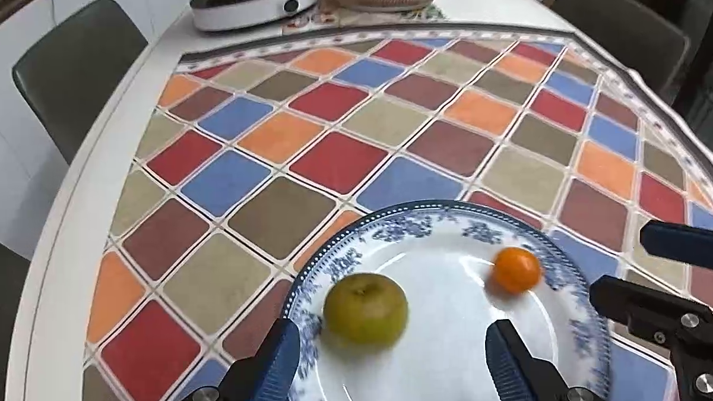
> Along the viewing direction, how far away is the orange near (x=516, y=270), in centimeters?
Close to 23.0 cm.
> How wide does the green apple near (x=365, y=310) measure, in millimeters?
About 47 mm.
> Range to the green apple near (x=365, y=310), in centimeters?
Depth: 19.2 cm.
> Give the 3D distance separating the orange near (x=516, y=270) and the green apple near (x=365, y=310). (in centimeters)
Close to 10.5 cm.
